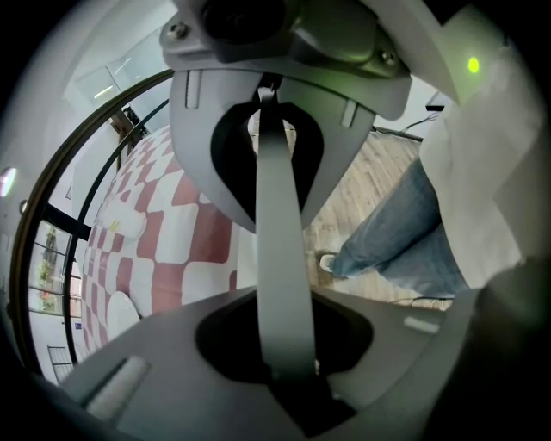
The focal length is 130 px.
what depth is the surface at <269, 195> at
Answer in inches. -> 3.0 inches
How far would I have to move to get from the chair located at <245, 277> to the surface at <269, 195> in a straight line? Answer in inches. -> 5.7 inches
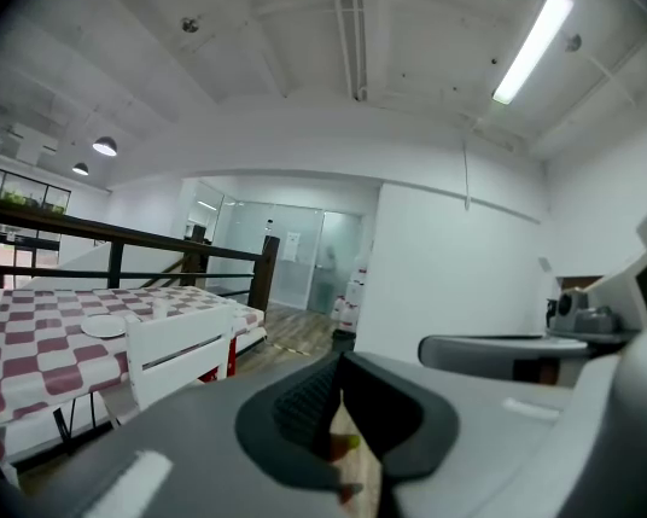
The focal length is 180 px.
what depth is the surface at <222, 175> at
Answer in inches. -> 105.2 inches
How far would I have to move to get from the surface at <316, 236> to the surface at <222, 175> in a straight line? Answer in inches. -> 89.1 inches
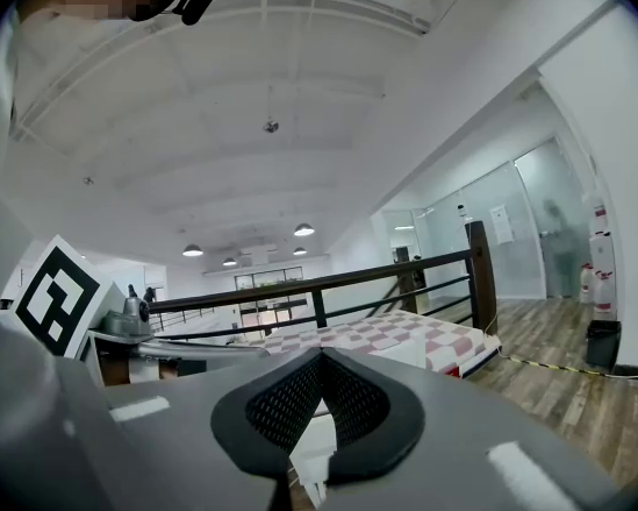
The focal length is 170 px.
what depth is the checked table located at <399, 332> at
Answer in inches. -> 25.9 inches
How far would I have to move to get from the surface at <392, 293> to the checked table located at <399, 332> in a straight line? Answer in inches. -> 87.9 inches
